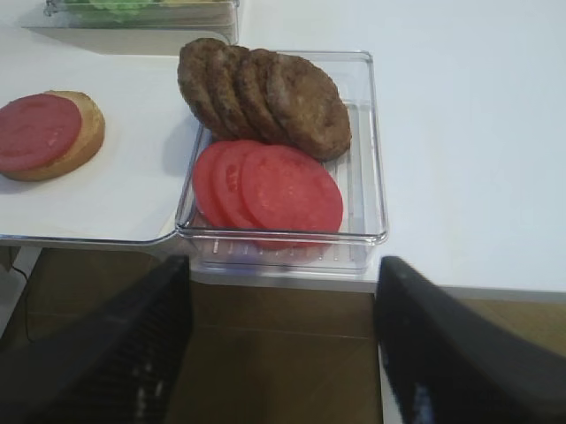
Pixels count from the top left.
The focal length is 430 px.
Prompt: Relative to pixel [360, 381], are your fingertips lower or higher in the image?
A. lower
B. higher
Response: B.

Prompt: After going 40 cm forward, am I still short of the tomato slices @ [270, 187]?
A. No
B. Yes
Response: A.

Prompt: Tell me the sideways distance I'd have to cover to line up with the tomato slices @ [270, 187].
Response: Left by 0.9 cm

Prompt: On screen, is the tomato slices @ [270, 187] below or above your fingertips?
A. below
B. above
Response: B.

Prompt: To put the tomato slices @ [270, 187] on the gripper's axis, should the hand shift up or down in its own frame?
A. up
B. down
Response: B.

